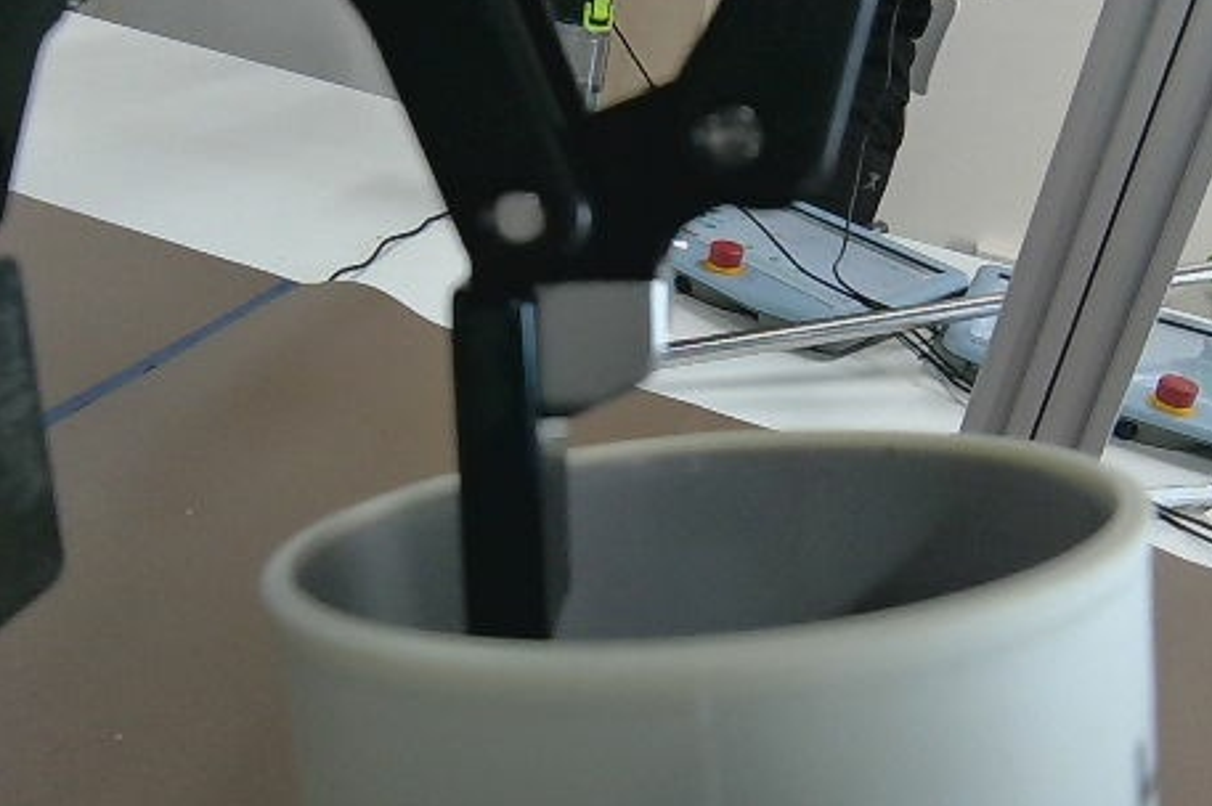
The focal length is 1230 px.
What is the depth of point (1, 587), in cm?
13.3
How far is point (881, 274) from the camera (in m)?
1.066
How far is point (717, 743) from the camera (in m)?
0.094
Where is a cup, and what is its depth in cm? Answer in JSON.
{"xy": [818, 770], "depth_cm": 9.5}
